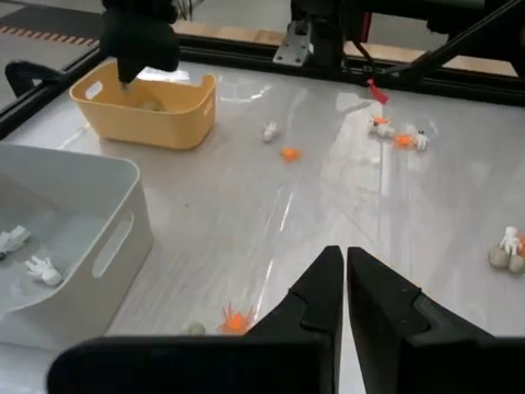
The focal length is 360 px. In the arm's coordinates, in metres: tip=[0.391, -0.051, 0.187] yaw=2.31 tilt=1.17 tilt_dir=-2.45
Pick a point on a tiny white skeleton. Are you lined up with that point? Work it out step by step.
Tiny white skeleton: at (41, 268)
Where the gripper would land if it went straight down: below the image
Gap right in the image ≈ -0.221 m
Gap up in the image ≈ 0.108 m
Image right, in the arm's axes = (cos(yaw), sin(yaw)) = (cos(2.31), sin(2.31)) = (-0.674, 0.739)
Image up, in the arm's axes = (-sin(yaw), cos(yaw)) = (-0.739, -0.674)
Move = gap right * image right + gap up * image up = -0.221 * (-0.674, 0.739) + 0.108 * (-0.739, -0.674) = (0.069, -0.236) m
New position = tip + move = (0.391, -0.051) + (0.069, -0.236) = (0.460, -0.287) m
Distance to move = sqrt(0.069^2 + (-0.236)^2) = 0.246 m
Lined up (within 0.02 m)? 0.246 >= 0.02, so no
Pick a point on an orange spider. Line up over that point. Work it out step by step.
Orange spider: at (237, 322)
Where the gripper would land if it went straight down: below the image
Gap right in the image ≈ -0.054 m
Gap up in the image ≈ 0.075 m
Image right, in the arm's axes = (cos(yaw), sin(yaw)) = (cos(2.31), sin(2.31)) = (-0.674, 0.739)
Image up, in the arm's axes = (-sin(yaw), cos(yaw)) = (-0.739, -0.674)
Move = gap right * image right + gap up * image up = -0.054 * (-0.674, 0.739) + 0.075 * (-0.739, -0.674) = (-0.019, -0.090) m
New position = tip + move = (0.391, -0.051) + (-0.019, -0.090) = (0.372, -0.141) m
Distance to move = sqrt((-0.019)^2 + (-0.090)^2) = 0.092 m
Already lined up (within 0.02 m)? 0.092 >= 0.02, so no
